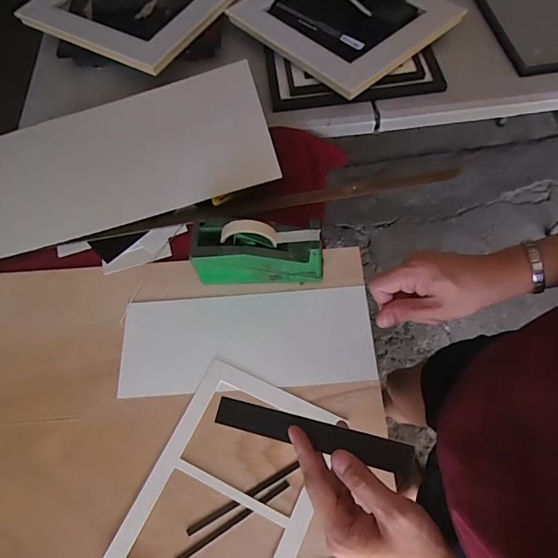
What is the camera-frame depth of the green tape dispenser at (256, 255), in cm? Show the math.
Edges: (189, 252), (322, 252)
Actual span across the view: about 21.1 cm
Span in pixels = 322 - 189 = 133 px
Focal length: about 430 px
Distance = focal length * actual span / span in pixels = 430 * 21.1 / 133 = 68.2 cm
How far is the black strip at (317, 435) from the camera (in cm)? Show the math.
Edges: (219, 406), (417, 465)
Actual span across the view: about 18.0 cm
Span in pixels = sqrt((417 - 219)^2 + (465 - 406)^2) = 207 px
Distance = focal length * actual span / span in pixels = 430 * 18.0 / 207 = 37.4 cm
